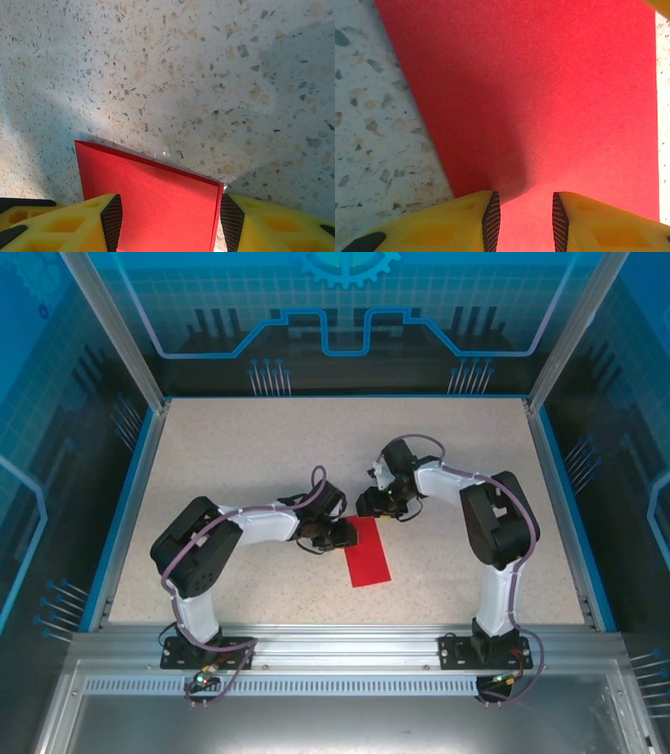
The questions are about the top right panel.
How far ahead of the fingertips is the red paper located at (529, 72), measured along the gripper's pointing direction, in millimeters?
14
